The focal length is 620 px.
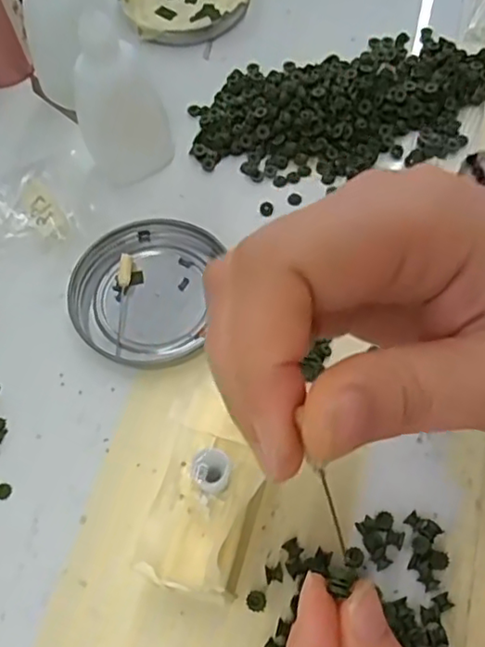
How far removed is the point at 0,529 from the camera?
25.9 centimetres

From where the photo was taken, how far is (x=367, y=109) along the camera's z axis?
0.347m

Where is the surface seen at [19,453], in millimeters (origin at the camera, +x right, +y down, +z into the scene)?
(-100, 59, 275)

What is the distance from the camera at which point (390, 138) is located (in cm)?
34.6

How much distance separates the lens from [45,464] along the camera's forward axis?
0.272 metres

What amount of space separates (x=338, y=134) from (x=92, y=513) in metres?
0.229

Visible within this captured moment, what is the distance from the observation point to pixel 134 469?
0.267m

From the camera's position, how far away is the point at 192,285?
313 mm

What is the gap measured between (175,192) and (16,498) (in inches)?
6.90

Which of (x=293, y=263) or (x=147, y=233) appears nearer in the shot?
(x=293, y=263)

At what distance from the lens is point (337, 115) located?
0.343 m

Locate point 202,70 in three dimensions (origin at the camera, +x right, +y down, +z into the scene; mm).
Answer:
(-23, -146, 386)

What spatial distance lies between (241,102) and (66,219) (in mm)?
123

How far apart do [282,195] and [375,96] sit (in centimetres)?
7.5

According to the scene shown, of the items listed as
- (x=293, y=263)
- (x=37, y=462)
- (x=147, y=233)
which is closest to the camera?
(x=293, y=263)

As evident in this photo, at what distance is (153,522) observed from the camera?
0.222 meters

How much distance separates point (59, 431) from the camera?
0.279 metres

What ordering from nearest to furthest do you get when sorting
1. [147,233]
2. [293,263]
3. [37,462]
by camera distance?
[293,263], [37,462], [147,233]

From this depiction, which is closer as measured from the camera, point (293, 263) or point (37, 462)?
point (293, 263)

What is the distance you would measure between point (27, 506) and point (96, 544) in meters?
0.037

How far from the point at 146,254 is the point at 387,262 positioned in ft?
0.679

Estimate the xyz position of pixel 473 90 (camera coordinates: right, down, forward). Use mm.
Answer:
(126, -125, 354)
